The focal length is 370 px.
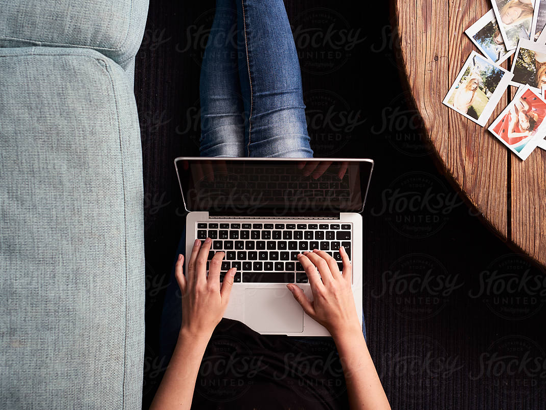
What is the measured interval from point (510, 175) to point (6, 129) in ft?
3.43

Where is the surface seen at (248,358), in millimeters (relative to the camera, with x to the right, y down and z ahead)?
(-60, 374, 899)

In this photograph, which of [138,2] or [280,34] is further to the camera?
[280,34]

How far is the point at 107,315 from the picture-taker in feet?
2.43

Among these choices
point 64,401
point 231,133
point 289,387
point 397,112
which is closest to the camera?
point 64,401

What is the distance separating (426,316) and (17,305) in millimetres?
1181

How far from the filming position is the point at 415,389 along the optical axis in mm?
1238

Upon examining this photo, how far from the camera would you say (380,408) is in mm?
838

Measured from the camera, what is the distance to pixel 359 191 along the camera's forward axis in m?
0.86

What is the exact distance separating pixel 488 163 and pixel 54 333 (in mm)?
970

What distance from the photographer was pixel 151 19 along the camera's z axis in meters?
1.38

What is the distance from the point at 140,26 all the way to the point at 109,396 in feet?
2.58

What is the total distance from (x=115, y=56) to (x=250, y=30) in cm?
40

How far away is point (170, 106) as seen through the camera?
1.37 m

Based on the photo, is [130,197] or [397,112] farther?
[397,112]

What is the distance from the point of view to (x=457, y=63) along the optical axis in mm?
818

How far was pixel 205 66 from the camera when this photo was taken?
1.14 metres

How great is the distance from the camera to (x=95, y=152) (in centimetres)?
73

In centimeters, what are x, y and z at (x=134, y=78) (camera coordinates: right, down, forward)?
(-52, -47, 139)

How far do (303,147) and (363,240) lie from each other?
47 centimetres

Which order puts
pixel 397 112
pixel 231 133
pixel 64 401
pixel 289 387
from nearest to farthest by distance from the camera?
1. pixel 64 401
2. pixel 289 387
3. pixel 231 133
4. pixel 397 112

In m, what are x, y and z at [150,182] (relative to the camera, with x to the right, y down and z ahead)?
(-0.44, -0.08, 1.34)

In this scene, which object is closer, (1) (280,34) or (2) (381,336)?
(1) (280,34)
